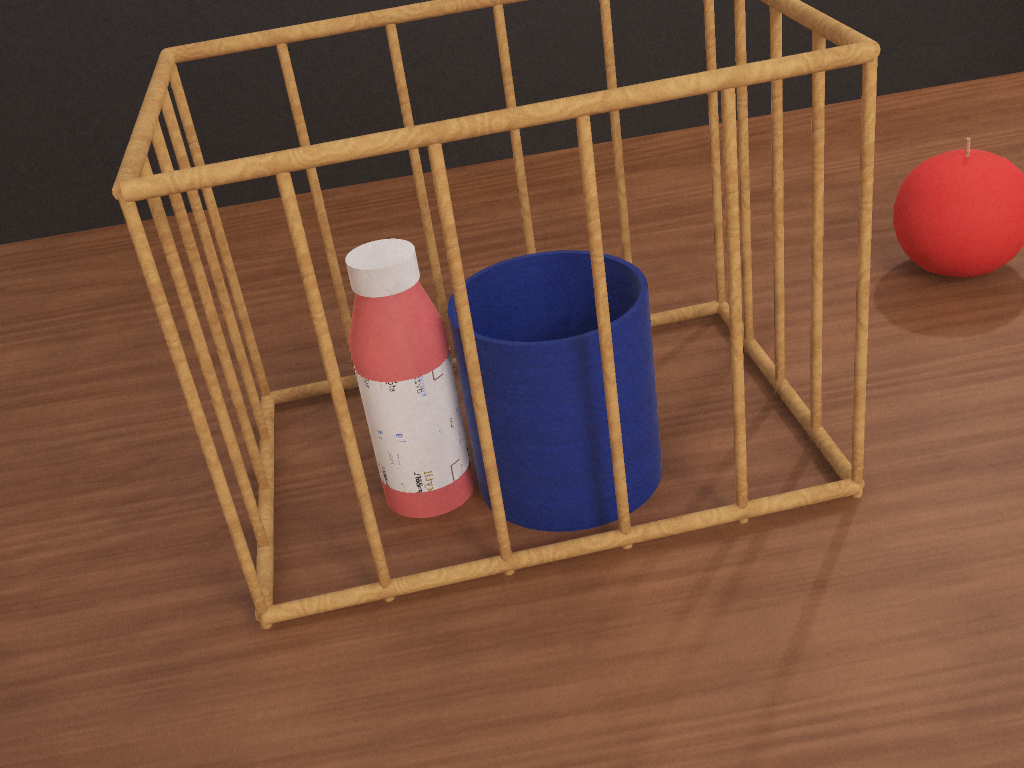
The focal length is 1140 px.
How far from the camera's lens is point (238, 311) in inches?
23.87

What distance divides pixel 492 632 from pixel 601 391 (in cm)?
10.9

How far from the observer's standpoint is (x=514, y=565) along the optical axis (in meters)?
0.489

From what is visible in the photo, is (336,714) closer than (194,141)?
Yes

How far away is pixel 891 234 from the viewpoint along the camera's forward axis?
0.719 meters

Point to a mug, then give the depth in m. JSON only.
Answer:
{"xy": [561, 387], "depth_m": 0.473}

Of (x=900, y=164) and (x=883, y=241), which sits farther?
(x=900, y=164)

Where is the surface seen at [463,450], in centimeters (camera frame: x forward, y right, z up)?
(53.3, -2.3, -3.1)

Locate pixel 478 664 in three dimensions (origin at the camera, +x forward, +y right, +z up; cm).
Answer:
(45.0, -1.3, -11.1)

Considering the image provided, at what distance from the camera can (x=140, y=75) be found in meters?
1.017

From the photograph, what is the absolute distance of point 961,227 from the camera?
62.0 centimetres

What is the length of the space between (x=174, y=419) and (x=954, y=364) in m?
0.422

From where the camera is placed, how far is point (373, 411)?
1.674 feet

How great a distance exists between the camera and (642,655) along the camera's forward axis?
1.451ft

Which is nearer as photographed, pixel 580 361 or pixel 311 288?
pixel 311 288

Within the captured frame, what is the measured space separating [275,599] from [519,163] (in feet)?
0.828

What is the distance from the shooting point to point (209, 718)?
0.444 metres

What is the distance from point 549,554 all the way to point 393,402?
3.74 inches
